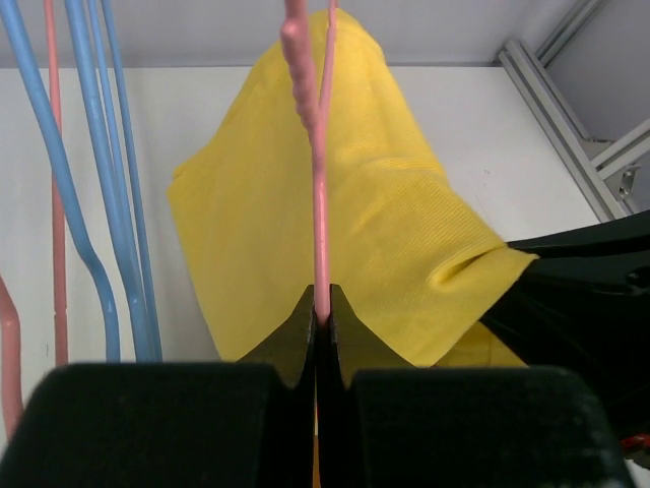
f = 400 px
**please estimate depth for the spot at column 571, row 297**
Roughly 0.140 m.

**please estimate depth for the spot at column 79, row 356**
Roughly 0.394 m.

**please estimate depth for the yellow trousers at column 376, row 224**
Roughly 0.170 m.

